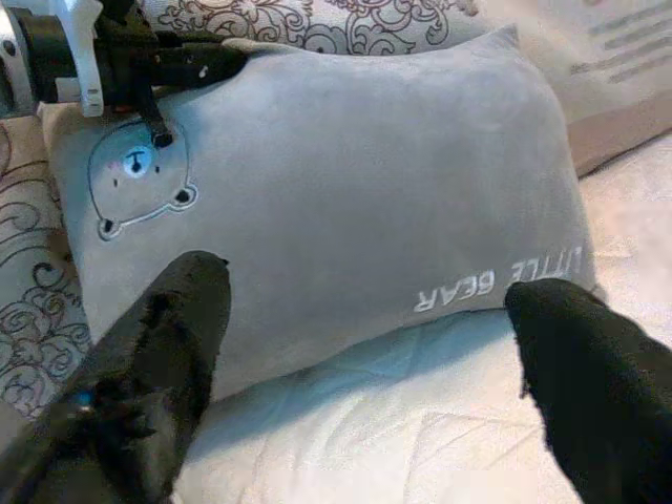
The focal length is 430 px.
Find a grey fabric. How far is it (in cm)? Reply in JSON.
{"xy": [376, 194], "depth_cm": 28.0}
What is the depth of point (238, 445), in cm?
32.6
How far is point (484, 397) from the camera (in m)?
0.308
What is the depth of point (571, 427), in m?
0.077
